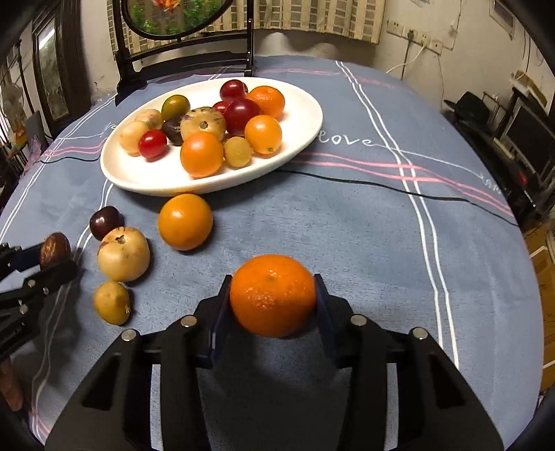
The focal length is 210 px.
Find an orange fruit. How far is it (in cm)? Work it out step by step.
Position in the image: (272, 291)
Edge pixels: (229, 296), (315, 296)
Span in pixels = 315 − 229 = 86 px
True span ≈ 4.2 cm
Distance = focal length × true span ÷ span in pixels = 210 × 4.2 ÷ 86 = 10.3 cm
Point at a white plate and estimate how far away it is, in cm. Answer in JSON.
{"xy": [162, 177], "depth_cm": 17.8}
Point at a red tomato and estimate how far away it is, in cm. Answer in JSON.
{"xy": [153, 143], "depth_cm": 17.9}
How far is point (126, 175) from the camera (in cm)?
17.3
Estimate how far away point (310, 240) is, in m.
0.14
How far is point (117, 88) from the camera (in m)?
0.34
